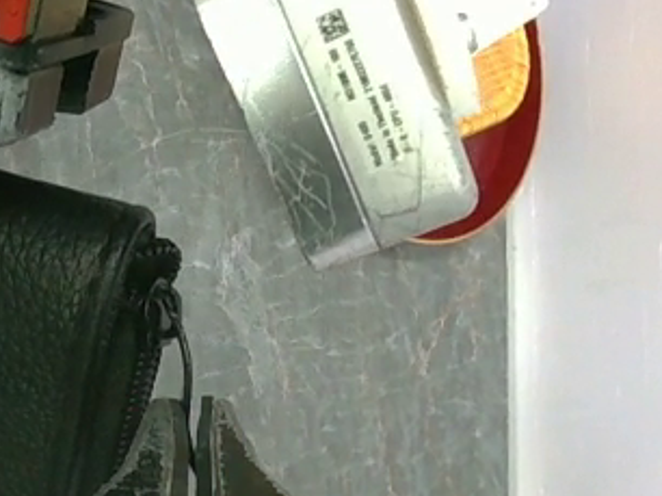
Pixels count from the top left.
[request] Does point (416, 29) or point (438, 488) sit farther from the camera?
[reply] Point (438, 488)
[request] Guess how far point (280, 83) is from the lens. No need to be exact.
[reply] 11 cm
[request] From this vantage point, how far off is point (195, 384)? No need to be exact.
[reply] 47 cm
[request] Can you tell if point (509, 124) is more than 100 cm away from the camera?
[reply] No
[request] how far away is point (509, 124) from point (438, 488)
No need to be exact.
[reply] 28 cm
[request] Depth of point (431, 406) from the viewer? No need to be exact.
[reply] 60 cm
